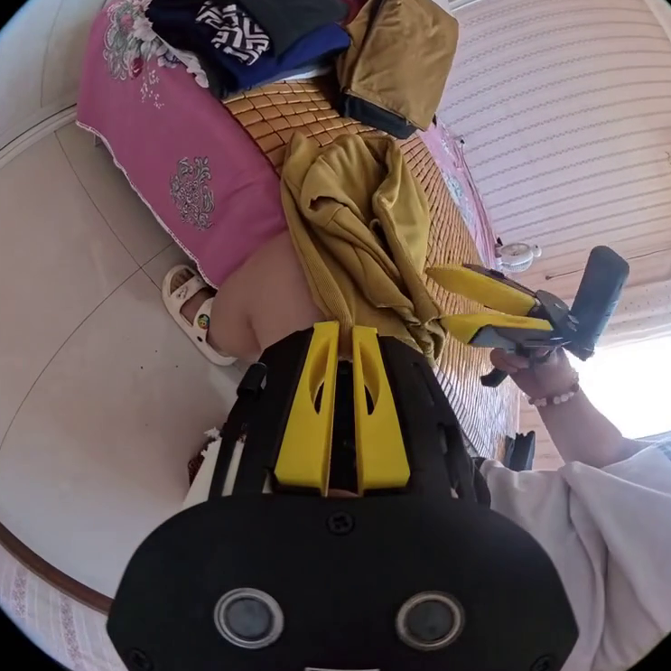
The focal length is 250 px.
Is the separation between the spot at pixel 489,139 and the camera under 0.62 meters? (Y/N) N
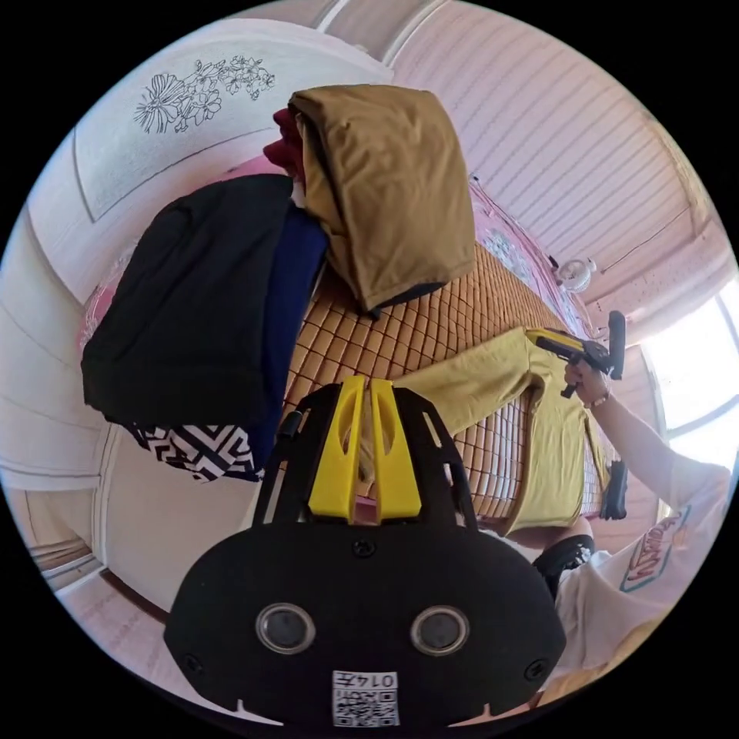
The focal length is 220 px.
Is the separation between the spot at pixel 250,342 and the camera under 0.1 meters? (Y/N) N
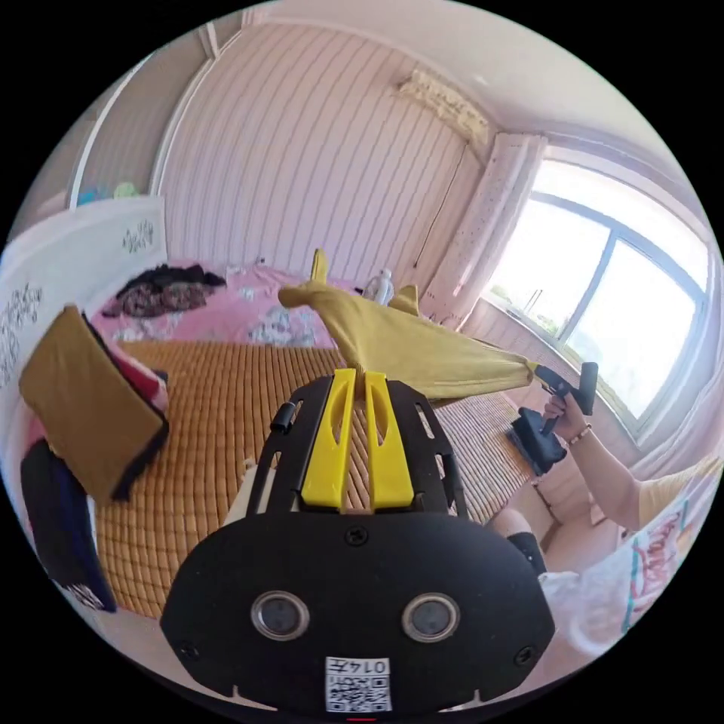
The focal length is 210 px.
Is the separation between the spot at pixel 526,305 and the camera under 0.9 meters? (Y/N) N
